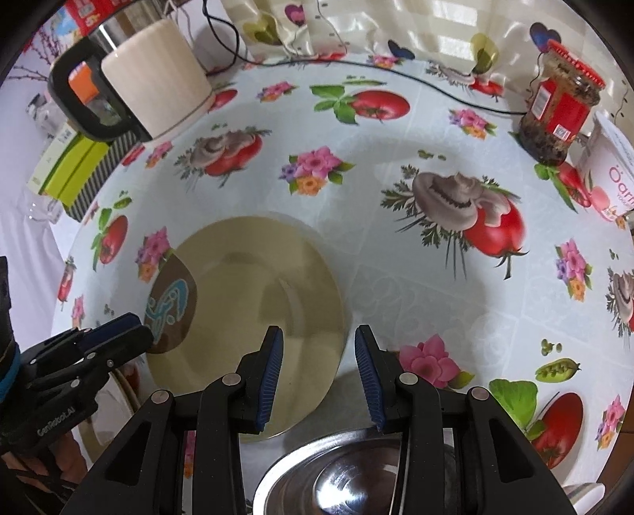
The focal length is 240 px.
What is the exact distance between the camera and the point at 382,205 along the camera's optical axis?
0.167 meters

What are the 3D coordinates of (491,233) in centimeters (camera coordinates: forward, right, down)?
(14.4, 12.8, -2.6)

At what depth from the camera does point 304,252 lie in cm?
13.8

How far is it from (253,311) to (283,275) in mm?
31

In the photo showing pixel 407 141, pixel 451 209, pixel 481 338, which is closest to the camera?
pixel 481 338

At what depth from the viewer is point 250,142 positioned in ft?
0.726

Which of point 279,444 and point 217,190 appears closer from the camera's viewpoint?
point 279,444

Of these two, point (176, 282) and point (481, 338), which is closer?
point (481, 338)

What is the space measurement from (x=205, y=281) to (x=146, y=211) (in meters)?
0.150

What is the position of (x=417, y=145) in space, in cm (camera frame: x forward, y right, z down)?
(18.2, 8.9, -10.9)

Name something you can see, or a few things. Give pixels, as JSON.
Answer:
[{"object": "white bowl", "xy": [583, 495]}, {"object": "yogurt tub", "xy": [614, 178]}, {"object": "steel bowl", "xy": [349, 479]}, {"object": "red-lidded jar", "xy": [559, 107]}, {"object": "cream kettle", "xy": [155, 79]}]

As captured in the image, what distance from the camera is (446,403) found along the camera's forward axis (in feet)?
0.211

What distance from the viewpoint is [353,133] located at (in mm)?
199

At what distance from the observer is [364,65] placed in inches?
9.88

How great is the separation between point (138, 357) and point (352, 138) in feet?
0.910

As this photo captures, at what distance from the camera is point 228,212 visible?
192 mm

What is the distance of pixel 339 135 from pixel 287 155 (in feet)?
0.170

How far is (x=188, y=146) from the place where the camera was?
0.818 feet
